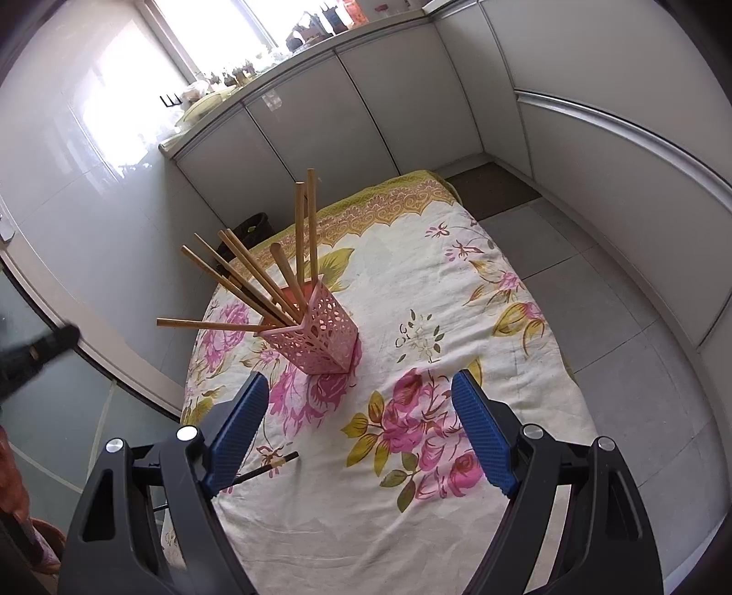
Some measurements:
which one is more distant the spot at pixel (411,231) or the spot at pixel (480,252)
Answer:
the spot at pixel (411,231)
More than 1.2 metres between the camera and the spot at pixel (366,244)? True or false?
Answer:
false
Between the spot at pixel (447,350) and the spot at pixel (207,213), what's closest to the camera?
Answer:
the spot at pixel (447,350)
